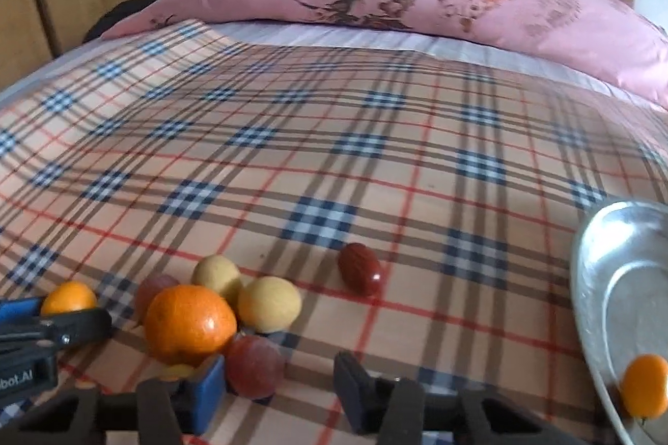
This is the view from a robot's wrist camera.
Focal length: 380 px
how far away is the metal plate from the camera in this shot
Reply in plain English. -> The camera is separated from the metal plate by 0.171 m.
how far away is the reddish plum from the camera in this shot
Reply in plain English. -> The camera is separated from the reddish plum by 0.153 m.
how far away is the dark red date from the camera in this shot
Reply in plain English. -> The camera is separated from the dark red date by 0.188 m.
Find the true width of the dark red date. Reply in plain English. -> The true width of the dark red date is 0.024 m.
